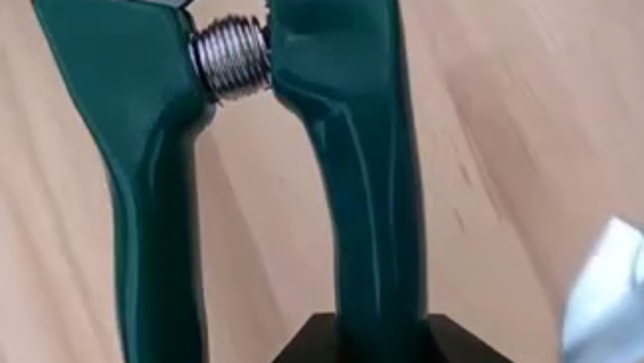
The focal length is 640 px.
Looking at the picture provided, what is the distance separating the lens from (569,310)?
0.27 metres

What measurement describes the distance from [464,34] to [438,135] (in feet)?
0.16

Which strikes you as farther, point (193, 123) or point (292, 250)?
point (292, 250)

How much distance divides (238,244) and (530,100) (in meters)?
0.15

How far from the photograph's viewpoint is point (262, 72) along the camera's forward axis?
0.299ft

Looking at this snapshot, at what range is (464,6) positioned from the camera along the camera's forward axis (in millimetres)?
302

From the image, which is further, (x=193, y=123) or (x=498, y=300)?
(x=498, y=300)

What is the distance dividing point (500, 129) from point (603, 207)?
0.184ft

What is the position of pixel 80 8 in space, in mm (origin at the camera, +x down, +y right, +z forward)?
(-23, -33, 90)

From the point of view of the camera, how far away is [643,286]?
0.871ft

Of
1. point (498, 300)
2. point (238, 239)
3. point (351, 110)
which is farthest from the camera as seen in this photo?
point (238, 239)

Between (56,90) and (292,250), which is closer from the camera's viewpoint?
(292,250)

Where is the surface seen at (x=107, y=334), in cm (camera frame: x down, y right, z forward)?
(7.5, -10.5, 30.9)

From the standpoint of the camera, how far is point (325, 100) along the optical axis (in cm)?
8.9

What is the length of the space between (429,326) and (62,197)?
0.27 metres

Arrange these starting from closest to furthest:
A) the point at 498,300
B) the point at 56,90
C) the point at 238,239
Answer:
the point at 498,300 → the point at 238,239 → the point at 56,90

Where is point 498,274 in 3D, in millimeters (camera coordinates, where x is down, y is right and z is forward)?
(42, 78, 281)

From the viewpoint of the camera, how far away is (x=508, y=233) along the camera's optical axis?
284 millimetres

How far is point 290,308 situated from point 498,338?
0.10 m

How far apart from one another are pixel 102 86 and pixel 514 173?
0.748 ft

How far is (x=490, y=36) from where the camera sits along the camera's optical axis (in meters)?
0.30

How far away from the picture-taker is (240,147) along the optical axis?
0.31 m

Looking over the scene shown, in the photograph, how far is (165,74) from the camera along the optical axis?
90 millimetres
